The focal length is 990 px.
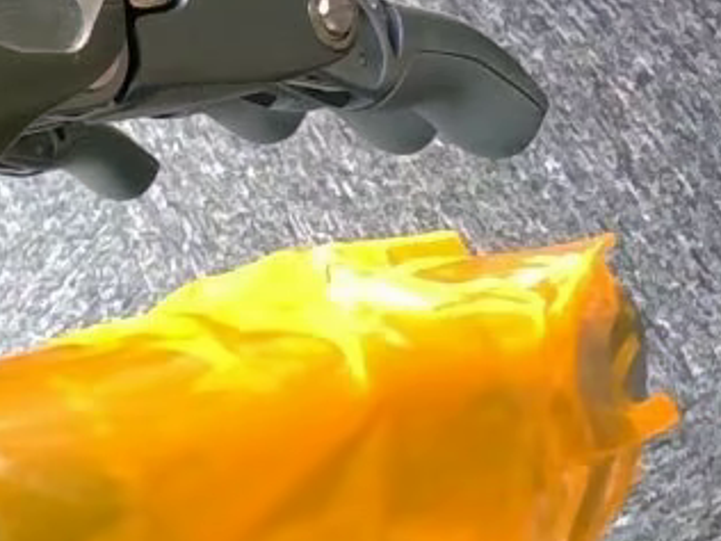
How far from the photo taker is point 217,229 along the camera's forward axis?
0.899 m

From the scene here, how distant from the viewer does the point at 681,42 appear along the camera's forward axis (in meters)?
0.687

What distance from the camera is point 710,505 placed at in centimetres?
64.0

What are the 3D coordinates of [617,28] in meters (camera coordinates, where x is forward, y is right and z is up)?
(0.713, 0.173, 0.163)

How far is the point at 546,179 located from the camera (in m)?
0.728

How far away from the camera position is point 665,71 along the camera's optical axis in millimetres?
691

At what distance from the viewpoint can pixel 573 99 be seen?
0.723m

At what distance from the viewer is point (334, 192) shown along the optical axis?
83.1 centimetres

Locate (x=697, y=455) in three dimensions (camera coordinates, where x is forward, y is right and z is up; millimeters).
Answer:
(649, 215, -120)

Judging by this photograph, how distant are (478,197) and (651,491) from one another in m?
0.246

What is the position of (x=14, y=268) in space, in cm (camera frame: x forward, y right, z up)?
(106.7, -38.5, 0.3)

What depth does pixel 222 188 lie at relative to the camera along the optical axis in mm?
903

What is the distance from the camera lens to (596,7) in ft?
2.368
